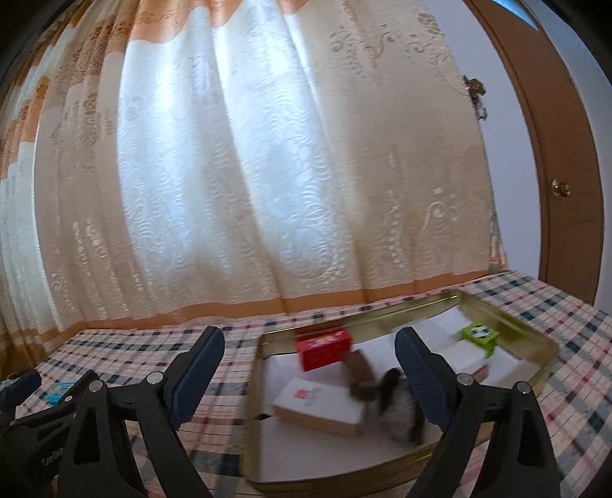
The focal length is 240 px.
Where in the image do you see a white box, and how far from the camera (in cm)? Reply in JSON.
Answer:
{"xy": [321, 402], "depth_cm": 17.6}

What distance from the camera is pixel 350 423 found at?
0.486 ft

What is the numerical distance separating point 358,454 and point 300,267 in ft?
1.03

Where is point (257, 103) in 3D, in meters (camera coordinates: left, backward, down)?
(0.086, -0.323, -0.271)

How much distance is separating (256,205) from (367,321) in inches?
10.02

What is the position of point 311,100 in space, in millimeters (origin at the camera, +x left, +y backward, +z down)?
(-4, -324, -272)

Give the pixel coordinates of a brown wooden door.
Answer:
(562, 172)

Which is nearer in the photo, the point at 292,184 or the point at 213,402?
the point at 213,402

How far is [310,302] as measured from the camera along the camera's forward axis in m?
0.43

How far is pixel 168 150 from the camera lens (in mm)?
376

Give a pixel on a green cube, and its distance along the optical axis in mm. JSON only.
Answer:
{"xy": [477, 333], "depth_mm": 207}

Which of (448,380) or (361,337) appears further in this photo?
(361,337)

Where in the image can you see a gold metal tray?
(542, 344)

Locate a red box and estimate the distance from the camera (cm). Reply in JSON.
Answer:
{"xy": [323, 346], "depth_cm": 25.3}

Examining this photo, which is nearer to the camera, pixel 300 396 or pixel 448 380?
pixel 448 380

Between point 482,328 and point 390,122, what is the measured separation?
1.134ft

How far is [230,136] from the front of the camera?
33.7cm

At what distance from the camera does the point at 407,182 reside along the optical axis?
14.28 inches

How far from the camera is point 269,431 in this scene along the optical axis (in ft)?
0.57

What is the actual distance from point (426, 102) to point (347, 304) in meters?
0.41

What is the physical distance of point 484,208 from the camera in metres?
0.37

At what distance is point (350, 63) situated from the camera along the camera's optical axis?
30.2 centimetres
